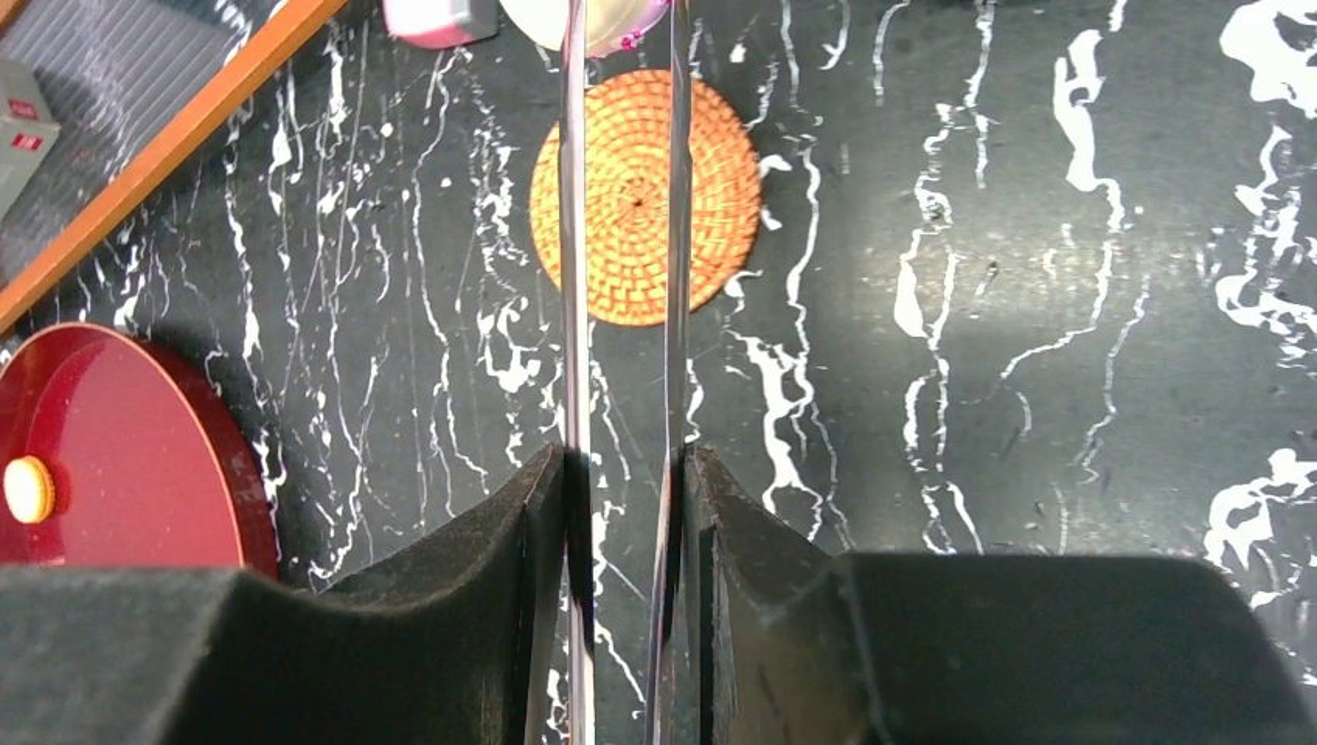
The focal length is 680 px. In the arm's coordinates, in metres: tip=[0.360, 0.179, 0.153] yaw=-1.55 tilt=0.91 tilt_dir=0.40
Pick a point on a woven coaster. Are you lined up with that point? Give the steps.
Woven coaster: pixel (628, 101)
Spot straight below the gripper: (783, 407)
Offset right in the picture ≈ -0.065 m
Offset up in the picture ≈ 0.129 m
Picture right, in the arm's axes = (cos(yaw), sin(yaw)) = (cos(-1.55), sin(-1.55)) = (0.021, -1.000)
Picture up, in the arm's axes = (-sin(yaw), cos(yaw)) = (1.000, 0.021)
Move = offset right × picture right + offset up × picture up = -0.065 × (0.021, -1.000) + 0.129 × (1.000, 0.021) = (0.128, 0.068) m
Target = tip + move = (0.360, 0.179) + (0.128, 0.068) = (0.488, 0.247) m
Distance to move = √(0.128² + 0.068²) = 0.145 m
Lined up (within 0.02 m)? 0.145 ≥ 0.02, so no
